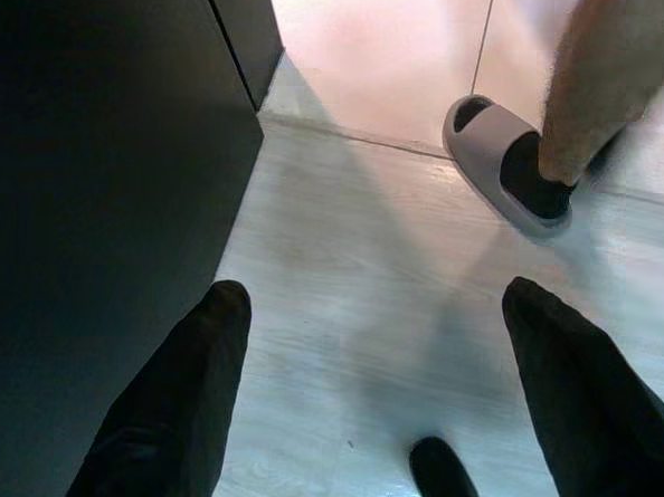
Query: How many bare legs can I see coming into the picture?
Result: One
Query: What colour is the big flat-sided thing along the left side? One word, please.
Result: Black
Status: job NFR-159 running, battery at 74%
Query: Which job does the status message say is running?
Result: NFR-159
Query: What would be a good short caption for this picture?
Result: Slippered foot on a pale floor
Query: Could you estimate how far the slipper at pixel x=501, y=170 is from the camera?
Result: The slipper at pixel x=501, y=170 sits about 653 millimetres away.
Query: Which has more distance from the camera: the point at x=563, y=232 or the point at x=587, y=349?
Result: That's the point at x=563, y=232.
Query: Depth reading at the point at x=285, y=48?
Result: It's about 836 millimetres away.
